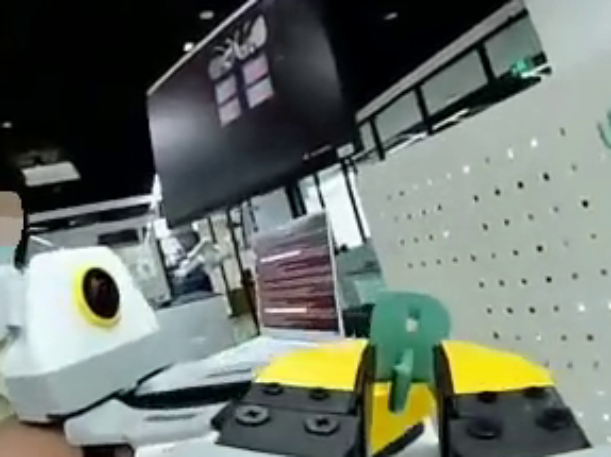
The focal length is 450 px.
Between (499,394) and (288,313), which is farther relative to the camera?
(288,313)

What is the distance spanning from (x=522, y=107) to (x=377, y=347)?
0.23 m

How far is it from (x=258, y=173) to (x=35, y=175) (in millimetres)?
5085

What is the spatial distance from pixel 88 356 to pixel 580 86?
0.31 m

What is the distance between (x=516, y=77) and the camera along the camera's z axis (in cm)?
345.2

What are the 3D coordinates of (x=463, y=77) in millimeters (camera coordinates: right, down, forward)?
(1523, -1457, 4012)

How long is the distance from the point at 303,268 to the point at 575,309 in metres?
0.63

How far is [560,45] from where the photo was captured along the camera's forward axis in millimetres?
2336

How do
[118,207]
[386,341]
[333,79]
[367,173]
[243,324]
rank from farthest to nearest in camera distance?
[118,207] → [243,324] → [333,79] → [367,173] → [386,341]

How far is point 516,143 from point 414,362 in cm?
23.5

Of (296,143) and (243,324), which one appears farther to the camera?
(243,324)

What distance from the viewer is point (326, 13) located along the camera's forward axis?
2.191 ft

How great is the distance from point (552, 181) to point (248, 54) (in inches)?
25.41

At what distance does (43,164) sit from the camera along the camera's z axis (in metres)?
4.64

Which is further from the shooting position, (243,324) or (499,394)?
(243,324)

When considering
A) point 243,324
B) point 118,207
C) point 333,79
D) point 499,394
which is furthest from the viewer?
point 118,207

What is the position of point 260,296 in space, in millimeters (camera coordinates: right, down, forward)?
(-106, 160, 1043)

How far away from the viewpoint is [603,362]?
274 mm

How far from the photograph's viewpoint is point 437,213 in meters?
0.41

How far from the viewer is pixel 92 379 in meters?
0.16

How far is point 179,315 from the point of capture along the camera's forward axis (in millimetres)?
4101

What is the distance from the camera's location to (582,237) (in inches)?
10.58

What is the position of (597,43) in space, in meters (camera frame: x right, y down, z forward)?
(1.724, -1.057, 2.102)
